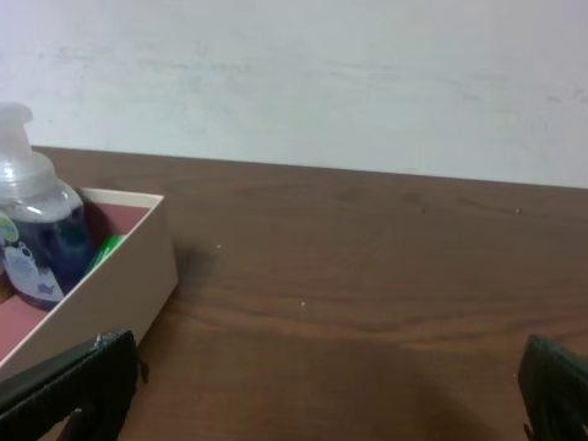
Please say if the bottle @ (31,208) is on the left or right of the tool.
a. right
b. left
b
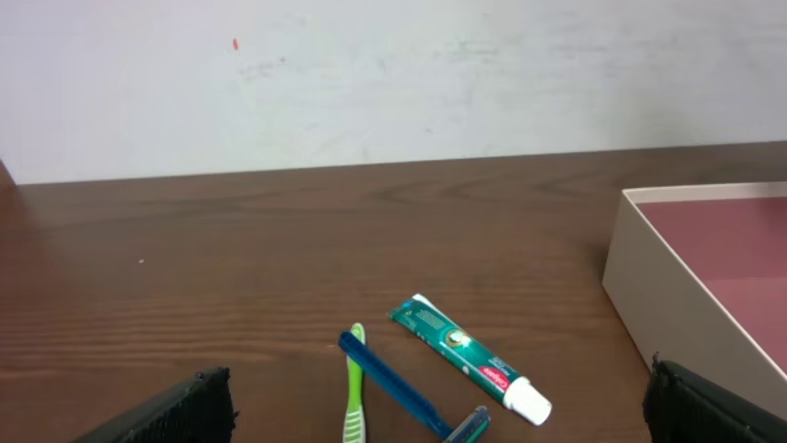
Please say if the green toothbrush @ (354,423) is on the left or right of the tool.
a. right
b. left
b
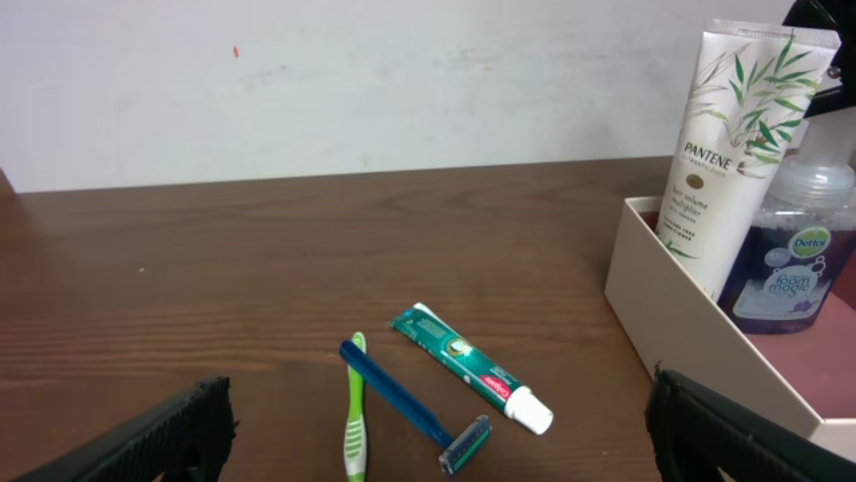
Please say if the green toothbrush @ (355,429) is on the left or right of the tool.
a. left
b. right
a
